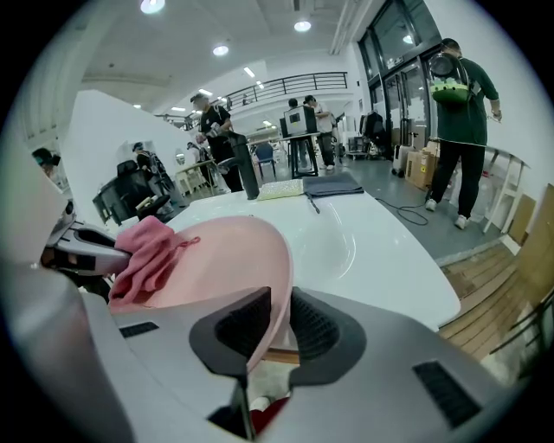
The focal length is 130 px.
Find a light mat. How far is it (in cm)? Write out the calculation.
Location: (281, 189)
Edge pixels: (260, 192), (303, 186)
Size in pixels = √((303 − 260)² + (192 − 186)²) = 43 px
Physical size ≈ 12.4 cm
Distance = focal length × physical size / size in pixels = 130 × 12.4 / 43 = 37.5 cm
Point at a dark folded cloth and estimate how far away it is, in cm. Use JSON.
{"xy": [334, 183], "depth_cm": 32.8}
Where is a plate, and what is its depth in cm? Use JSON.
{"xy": [215, 278], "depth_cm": 15.9}
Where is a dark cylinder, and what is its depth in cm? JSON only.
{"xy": [247, 169], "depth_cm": 33.5}
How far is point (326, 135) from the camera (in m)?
2.255
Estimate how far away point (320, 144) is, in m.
2.413
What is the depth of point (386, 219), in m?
0.186
